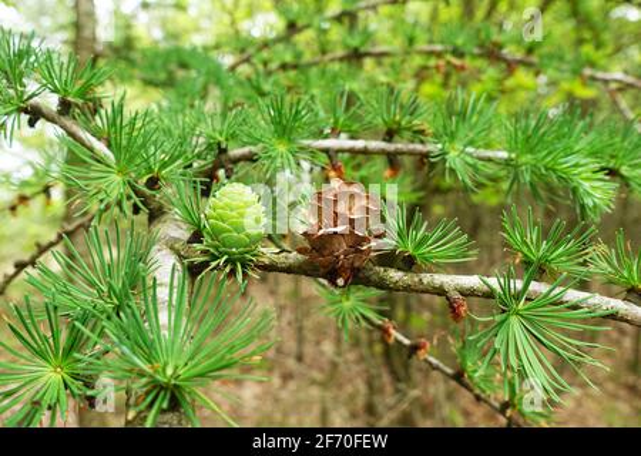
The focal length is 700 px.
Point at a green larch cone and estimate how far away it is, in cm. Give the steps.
Pixel: (234, 227)
Edge pixels: (234, 183), (237, 275)
Apparent size = √((237 - 234)² + (275 - 183)²) = 92 px
Real size ≈ 2.7 cm
Depth = focal length × real size / apparent size = 700 × 2.7 / 92 = 20.5 cm
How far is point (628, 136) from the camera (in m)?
0.296
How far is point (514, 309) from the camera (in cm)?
19.8
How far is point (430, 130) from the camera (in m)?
0.293
